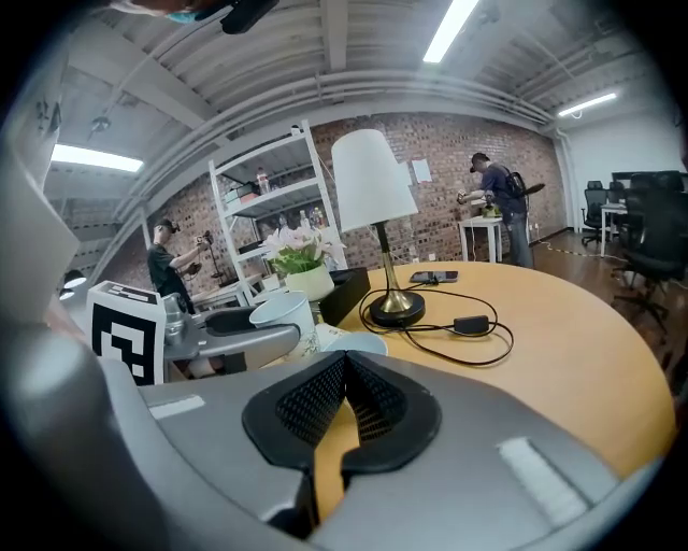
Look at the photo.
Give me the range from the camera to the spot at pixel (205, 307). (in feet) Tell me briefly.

That's 4.6 feet.

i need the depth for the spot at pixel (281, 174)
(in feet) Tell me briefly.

The depth is 5.4 feet.

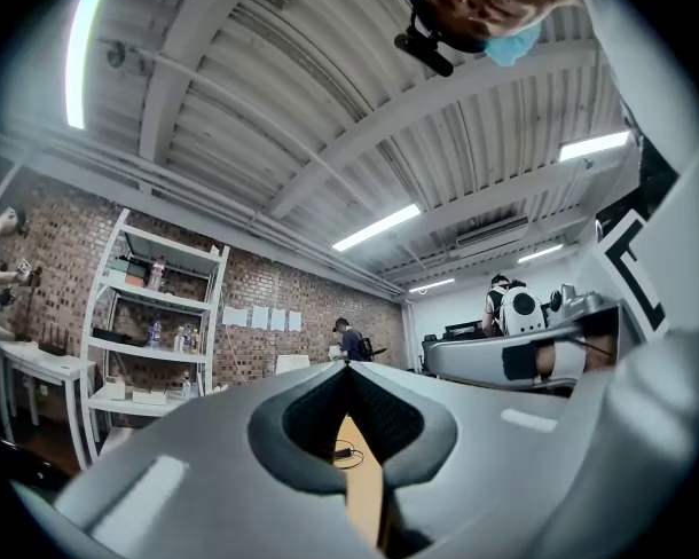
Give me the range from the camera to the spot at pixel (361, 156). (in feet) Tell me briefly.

That's 5.2 feet.

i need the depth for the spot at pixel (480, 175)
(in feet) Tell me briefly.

The depth is 5.7 feet.

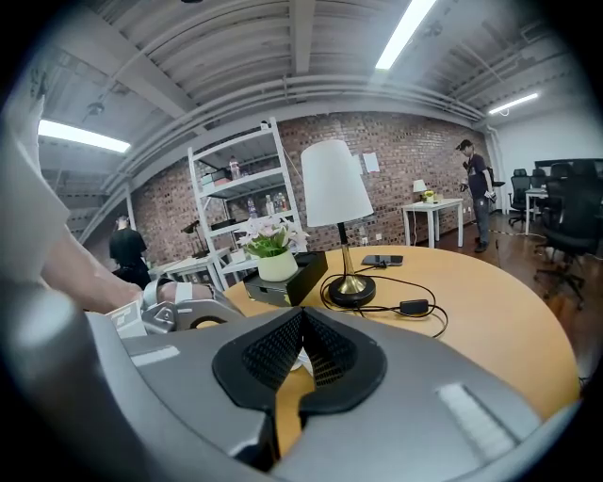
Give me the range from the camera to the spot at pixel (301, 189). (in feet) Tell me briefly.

That's 6.1 feet.

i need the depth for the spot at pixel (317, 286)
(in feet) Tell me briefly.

The depth is 1.4 feet.

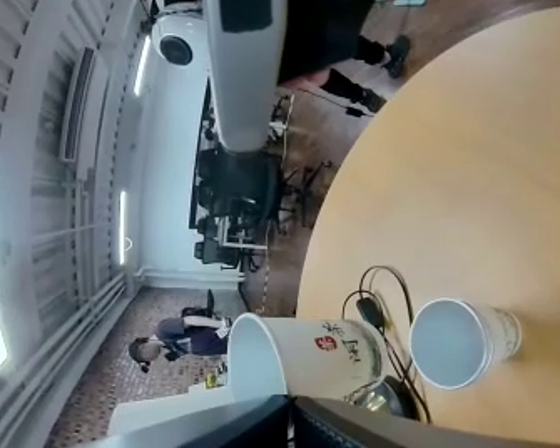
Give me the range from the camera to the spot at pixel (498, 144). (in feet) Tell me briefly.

That's 0.7 feet.

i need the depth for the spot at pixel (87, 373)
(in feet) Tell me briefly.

The depth is 6.8 feet.

